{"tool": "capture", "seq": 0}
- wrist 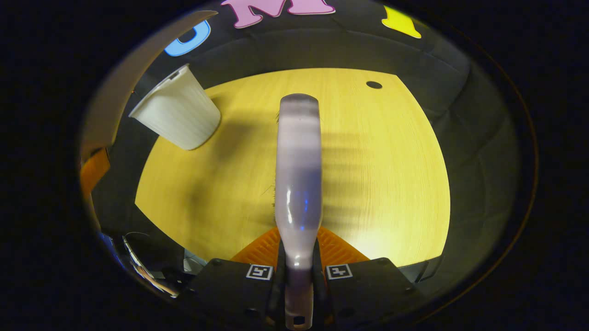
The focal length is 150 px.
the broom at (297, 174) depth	96 mm
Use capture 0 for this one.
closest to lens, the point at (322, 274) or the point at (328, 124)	The point at (322, 274)
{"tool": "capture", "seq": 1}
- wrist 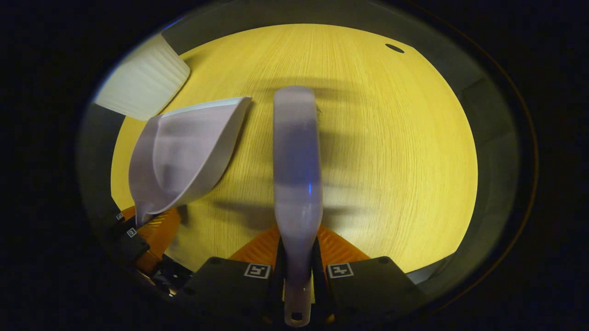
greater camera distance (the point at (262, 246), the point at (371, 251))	The point at (371, 251)
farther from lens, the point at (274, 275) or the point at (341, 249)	The point at (341, 249)
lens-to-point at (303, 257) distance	93 mm
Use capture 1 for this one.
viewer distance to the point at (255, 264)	68 mm
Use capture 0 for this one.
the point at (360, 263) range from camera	64 mm
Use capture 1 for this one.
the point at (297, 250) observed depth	93 mm
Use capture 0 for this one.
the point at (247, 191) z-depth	245 mm
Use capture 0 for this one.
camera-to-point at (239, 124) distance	318 mm
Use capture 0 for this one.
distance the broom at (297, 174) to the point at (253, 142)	218 mm
